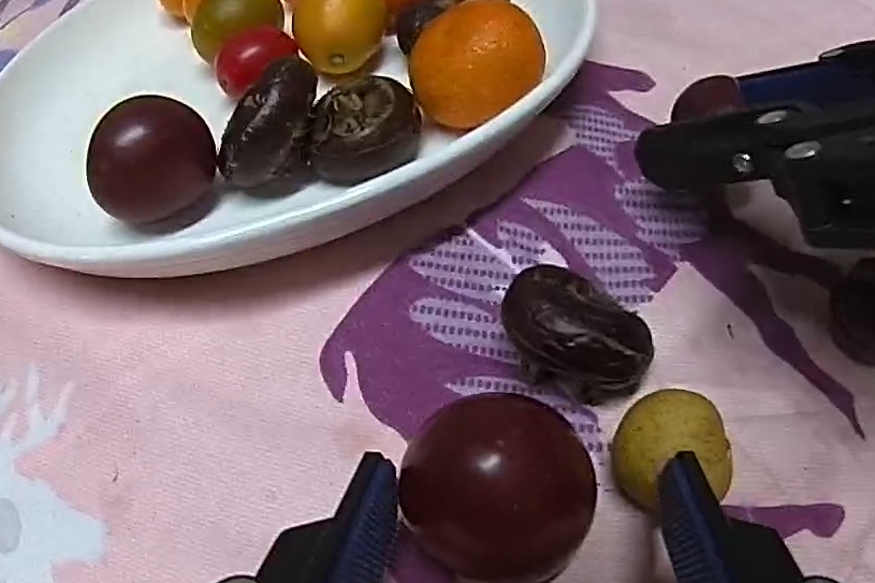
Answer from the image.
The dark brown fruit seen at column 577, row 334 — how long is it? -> about 36 mm
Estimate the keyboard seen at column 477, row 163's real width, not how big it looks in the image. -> no keyboard visible
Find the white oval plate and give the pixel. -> column 32, row 160
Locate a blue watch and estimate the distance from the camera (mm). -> blue watch not found
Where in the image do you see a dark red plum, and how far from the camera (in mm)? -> column 499, row 487, 110 mm
